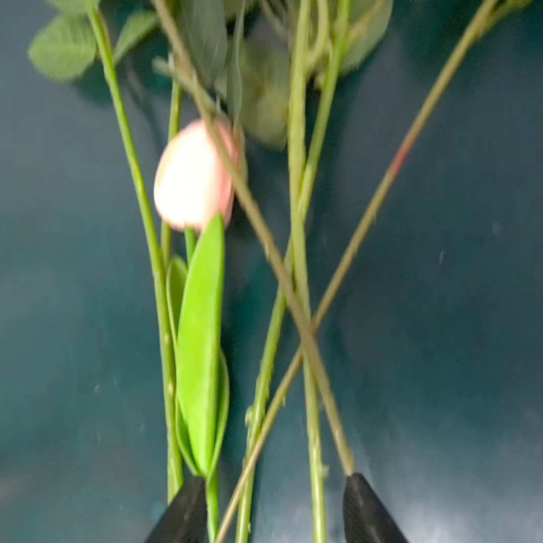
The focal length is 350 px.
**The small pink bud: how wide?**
approximately 0.033 m

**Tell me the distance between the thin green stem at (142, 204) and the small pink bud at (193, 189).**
approximately 0.050 m

